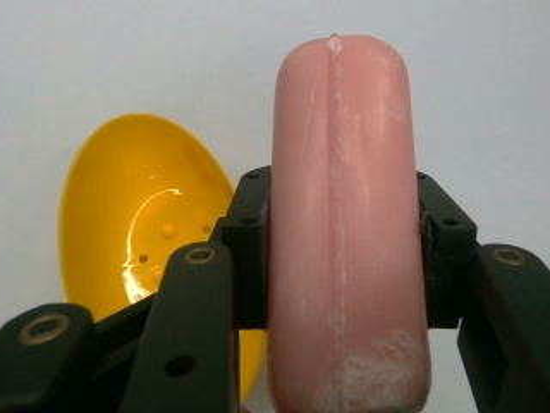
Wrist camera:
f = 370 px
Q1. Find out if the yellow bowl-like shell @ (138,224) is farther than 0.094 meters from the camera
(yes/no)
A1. yes

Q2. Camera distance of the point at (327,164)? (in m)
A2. approx. 0.081 meters

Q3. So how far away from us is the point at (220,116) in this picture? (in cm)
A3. approx. 23.1 centimeters

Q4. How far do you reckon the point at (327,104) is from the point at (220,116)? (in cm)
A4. approx. 15.7 centimeters

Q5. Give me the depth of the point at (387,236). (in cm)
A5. approx. 7.7 centimeters

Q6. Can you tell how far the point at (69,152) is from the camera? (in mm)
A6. approx. 226 millimeters

